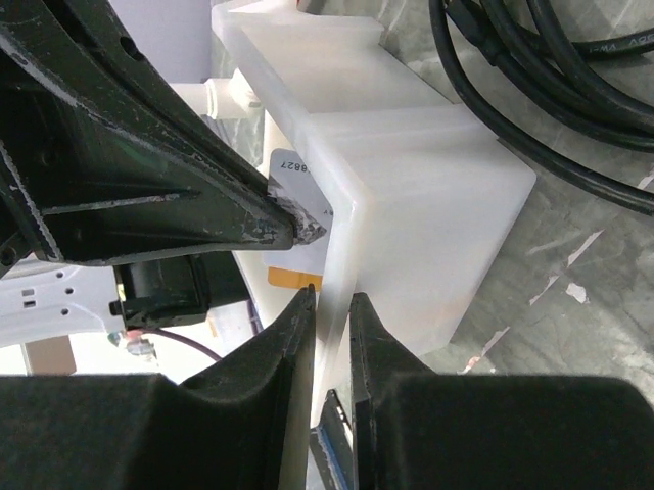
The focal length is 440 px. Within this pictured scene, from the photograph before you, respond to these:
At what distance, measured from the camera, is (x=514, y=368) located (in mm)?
177

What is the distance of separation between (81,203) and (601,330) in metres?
0.17

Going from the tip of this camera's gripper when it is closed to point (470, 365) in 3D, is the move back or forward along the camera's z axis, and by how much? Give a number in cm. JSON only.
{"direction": "forward", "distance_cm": 6.1}

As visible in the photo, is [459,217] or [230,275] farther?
[230,275]

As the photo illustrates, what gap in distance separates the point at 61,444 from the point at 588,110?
0.14 metres

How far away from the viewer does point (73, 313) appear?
0.40 meters

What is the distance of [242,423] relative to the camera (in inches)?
1.87

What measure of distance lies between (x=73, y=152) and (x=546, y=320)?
17.2 cm

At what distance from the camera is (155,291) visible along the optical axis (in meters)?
0.42

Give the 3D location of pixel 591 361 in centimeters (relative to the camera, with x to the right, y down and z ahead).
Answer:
(8.9, 3.9, 14.3)

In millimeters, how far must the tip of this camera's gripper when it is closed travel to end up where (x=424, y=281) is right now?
34

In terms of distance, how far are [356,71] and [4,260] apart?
144mm

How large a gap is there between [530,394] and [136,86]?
14.5 centimetres

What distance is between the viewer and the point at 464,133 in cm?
15.0

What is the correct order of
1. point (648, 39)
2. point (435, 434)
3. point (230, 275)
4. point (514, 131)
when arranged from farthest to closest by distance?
point (230, 275), point (514, 131), point (648, 39), point (435, 434)

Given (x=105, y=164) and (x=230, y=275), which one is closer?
(x=105, y=164)

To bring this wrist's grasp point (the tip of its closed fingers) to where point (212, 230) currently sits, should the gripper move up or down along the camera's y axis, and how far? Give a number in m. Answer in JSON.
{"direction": "up", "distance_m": 0.023}

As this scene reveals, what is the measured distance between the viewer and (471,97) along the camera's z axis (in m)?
0.15

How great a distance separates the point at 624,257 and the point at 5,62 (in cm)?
18.4

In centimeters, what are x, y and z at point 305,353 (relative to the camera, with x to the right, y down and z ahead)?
(-0.5, 2.5, 10.1)

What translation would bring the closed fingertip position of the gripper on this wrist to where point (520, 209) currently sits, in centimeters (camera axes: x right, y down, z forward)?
(6.7, -3.1, 0.7)

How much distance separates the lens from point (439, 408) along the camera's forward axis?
0.03 m

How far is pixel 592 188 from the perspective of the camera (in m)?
0.12

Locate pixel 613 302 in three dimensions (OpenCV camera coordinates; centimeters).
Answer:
(8.9, 1.8, 13.2)

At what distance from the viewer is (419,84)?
0.614 ft

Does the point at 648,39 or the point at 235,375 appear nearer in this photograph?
the point at 235,375

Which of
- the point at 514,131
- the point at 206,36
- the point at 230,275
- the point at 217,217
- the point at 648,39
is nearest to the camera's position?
the point at 648,39
